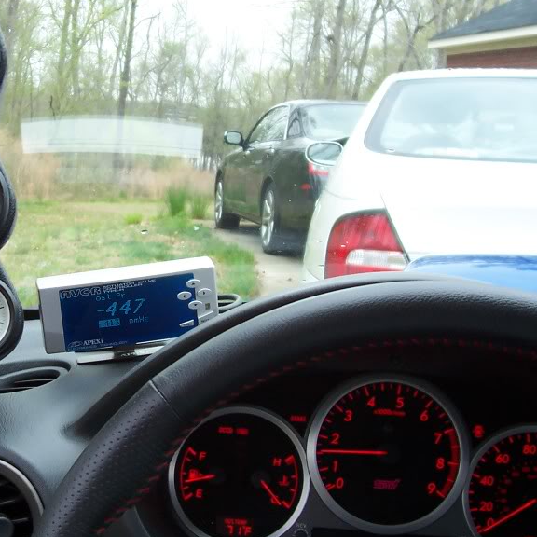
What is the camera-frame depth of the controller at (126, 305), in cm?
70.7
